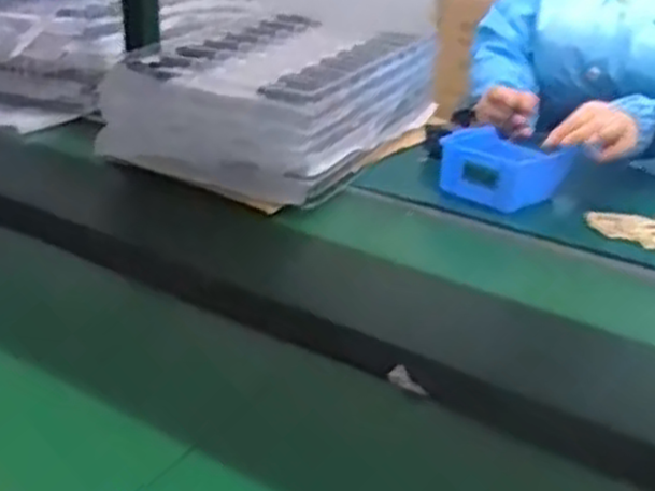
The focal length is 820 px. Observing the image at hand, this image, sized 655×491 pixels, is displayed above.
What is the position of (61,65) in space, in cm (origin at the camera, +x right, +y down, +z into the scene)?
(-39.6, -26.9, 120.9)

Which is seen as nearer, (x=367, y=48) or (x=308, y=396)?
(x=308, y=396)

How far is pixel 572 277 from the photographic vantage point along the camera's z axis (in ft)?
3.198

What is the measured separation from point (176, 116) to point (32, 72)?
0.401 metres

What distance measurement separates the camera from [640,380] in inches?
31.12

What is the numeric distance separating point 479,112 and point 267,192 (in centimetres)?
38.5

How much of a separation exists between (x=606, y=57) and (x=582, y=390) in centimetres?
67.6

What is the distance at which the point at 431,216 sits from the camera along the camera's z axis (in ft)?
3.401

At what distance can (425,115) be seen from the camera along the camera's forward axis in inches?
51.24

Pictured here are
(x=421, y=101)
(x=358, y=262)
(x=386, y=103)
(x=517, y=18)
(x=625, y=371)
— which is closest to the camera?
(x=625, y=371)

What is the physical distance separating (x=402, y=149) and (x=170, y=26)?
0.437m

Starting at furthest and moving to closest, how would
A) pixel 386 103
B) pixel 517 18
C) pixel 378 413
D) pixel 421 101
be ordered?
pixel 517 18 → pixel 421 101 → pixel 386 103 → pixel 378 413

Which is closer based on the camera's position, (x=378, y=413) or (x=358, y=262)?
(x=378, y=413)

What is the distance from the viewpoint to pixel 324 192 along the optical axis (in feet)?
3.279

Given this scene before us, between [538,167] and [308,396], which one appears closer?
[308,396]

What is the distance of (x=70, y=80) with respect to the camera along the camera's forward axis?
122.8 cm

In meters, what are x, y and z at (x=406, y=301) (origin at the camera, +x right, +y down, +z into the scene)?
(0.084, 0.060, 0.888)

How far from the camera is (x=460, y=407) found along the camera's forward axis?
0.642 metres

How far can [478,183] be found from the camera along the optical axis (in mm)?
1021

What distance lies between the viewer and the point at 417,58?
1271 mm

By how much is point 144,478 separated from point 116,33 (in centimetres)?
85.2

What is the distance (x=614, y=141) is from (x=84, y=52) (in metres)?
0.749

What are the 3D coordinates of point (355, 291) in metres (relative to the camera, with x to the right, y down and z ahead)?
(0.031, 0.052, 0.920)
